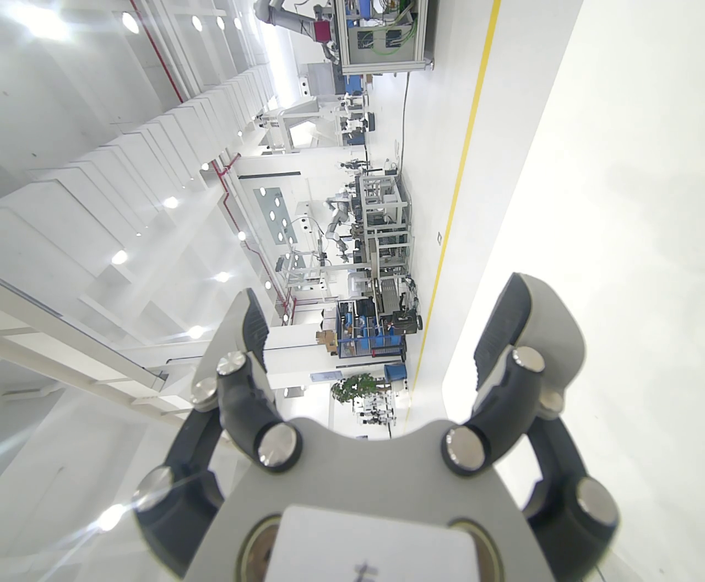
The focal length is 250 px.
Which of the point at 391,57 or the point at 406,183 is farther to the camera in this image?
the point at 406,183

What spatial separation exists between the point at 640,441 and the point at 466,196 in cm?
219.0

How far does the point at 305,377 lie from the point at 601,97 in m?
6.392

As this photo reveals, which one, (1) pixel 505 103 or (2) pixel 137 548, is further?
(2) pixel 137 548

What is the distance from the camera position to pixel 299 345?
5848 millimetres

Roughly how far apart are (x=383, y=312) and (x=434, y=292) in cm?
168.7

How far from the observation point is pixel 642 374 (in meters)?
0.204

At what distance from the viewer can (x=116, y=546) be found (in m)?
3.340

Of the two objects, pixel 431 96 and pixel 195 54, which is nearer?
pixel 431 96

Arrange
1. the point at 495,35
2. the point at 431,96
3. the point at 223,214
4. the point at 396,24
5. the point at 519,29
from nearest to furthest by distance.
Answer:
1. the point at 519,29
2. the point at 495,35
3. the point at 396,24
4. the point at 431,96
5. the point at 223,214

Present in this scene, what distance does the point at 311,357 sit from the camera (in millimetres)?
5716

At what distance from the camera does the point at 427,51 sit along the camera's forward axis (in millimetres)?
2757

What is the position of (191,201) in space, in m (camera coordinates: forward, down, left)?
(4.670, -1.337, 3.471)

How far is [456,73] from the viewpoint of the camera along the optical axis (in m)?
2.158

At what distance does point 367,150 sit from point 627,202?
259.13 inches

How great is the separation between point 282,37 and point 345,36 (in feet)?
14.051

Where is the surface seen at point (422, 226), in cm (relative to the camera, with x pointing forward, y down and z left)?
(358.7, -66.1, -71.3)

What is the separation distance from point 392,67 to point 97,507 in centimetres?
691.8

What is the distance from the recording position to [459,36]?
2.043m

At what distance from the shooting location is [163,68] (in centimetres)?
384.7

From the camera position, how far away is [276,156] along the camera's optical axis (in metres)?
5.969

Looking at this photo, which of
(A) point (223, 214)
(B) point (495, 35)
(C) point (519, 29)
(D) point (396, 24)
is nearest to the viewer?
(C) point (519, 29)

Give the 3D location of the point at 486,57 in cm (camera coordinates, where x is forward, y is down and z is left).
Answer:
(173.1, -151.2, -79.2)
